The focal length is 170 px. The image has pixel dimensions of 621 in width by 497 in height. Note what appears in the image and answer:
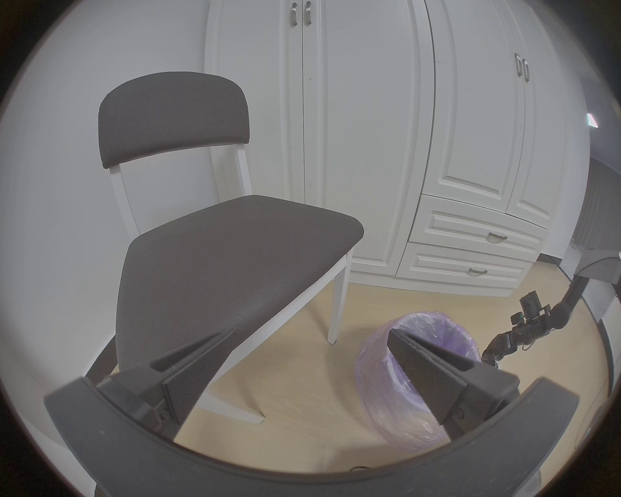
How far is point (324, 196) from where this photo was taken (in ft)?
1.892

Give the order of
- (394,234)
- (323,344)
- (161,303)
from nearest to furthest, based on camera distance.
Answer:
(161,303) → (323,344) → (394,234)

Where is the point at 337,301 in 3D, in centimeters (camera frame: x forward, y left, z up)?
(39.9, -6.6, -13.1)

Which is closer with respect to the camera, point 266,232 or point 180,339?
point 180,339

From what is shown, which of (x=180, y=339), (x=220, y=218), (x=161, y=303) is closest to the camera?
(x=180, y=339)

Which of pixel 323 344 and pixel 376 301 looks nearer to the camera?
pixel 323 344

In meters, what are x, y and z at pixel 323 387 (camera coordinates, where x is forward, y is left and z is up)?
(0.399, -0.039, -0.406)

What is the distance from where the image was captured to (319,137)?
469mm

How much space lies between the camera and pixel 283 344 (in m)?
0.521

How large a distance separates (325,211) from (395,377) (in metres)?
0.345

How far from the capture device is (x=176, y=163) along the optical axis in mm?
570

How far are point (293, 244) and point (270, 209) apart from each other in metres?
0.157

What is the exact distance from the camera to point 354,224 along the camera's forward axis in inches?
11.35

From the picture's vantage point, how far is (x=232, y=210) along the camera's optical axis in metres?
0.352

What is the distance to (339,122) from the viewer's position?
1.417 feet

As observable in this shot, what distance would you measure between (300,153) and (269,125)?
14.7cm

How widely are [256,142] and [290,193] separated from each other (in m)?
0.222

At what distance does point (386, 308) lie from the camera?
2.096ft

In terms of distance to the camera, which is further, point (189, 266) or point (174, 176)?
point (174, 176)

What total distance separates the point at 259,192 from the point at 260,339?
568 millimetres

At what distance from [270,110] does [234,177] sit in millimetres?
295

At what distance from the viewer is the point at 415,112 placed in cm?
35.3

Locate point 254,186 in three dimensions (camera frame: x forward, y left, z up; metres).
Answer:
(0.615, 0.220, 0.245)
